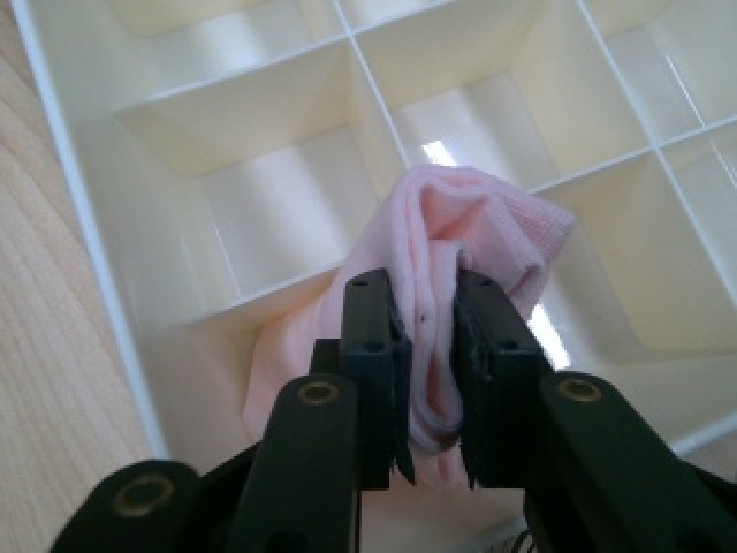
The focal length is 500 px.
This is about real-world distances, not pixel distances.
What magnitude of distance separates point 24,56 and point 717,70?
24.5 cm

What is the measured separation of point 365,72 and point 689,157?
0.11 meters

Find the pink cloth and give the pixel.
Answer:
(475, 231)

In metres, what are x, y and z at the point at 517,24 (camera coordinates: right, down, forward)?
(0.046, -0.078, 0.153)

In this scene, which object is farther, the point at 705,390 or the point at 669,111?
the point at 669,111

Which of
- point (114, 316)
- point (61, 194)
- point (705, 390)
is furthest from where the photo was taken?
point (61, 194)

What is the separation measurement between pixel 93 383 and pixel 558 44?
0.18 metres

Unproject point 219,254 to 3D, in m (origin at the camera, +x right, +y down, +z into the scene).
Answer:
(-0.049, -0.007, 0.166)

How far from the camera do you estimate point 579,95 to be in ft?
0.49

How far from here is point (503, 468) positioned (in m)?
0.07

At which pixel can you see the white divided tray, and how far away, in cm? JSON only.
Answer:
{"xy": [97, 231], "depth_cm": 9.1}

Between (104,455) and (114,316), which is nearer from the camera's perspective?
(114,316)

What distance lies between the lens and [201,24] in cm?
18.2

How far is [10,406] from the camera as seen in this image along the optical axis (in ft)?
0.52

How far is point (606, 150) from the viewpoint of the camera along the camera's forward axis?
5.81 inches

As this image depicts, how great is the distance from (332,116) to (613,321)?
0.12 meters

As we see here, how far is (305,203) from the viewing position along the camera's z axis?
0.564 feet

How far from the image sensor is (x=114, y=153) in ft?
0.38

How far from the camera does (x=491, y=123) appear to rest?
0.18m
